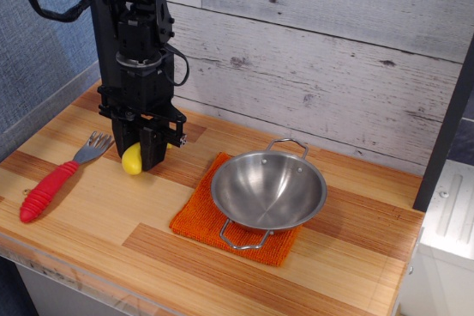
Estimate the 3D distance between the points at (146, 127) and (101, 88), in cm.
6.2
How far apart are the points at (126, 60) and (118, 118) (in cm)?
6.4
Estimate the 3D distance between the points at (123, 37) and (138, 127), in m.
0.091
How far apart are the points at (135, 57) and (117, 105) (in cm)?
6.7
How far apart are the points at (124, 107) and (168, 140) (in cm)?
5.7
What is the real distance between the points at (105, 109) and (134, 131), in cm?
3.5
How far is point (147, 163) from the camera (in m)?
0.512
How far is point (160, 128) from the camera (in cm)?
49.1
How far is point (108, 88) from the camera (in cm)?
51.1
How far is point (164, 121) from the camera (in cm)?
49.1
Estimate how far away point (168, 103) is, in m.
0.496
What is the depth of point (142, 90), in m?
0.468
